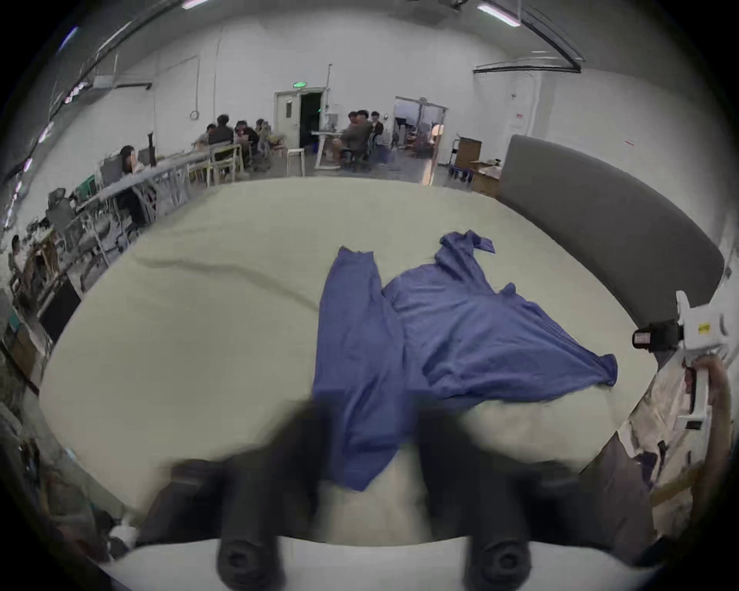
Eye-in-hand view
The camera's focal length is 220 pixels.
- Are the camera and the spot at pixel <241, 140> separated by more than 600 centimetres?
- No.
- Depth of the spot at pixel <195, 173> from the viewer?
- About 319.7 centimetres.
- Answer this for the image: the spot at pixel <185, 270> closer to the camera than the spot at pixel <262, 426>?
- No.
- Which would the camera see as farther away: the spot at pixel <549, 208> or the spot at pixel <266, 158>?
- The spot at pixel <266, 158>.
